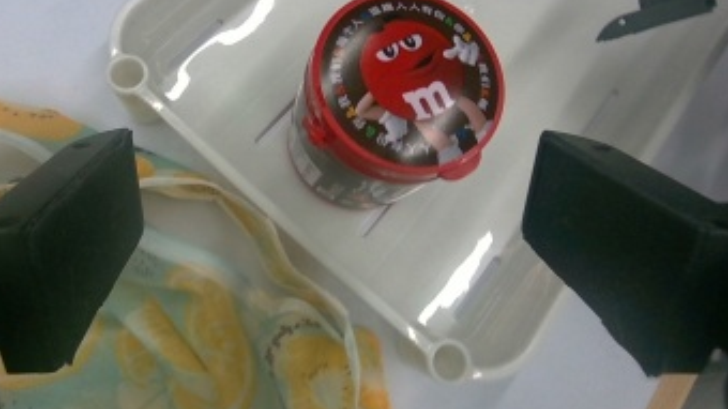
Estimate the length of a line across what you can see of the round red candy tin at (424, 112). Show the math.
Physical size ≈ 6.2 cm
Edges: (307, 73), (492, 135)
Size in pixels = √((492 − 307)² + (135 − 73)²) = 195 px
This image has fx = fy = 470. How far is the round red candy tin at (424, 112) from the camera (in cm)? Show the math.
Distance from the camera = focal length × physical size / size in pixels = 470 × 6.2 / 195 = 14.9 cm
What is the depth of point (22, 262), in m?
0.064
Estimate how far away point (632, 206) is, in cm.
7.2
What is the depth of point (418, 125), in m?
0.143
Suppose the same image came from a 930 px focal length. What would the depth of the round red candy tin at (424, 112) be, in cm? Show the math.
Distance from the camera = focal length × physical size / size in pixels = 930 × 6.2 / 195 = 29.6 cm
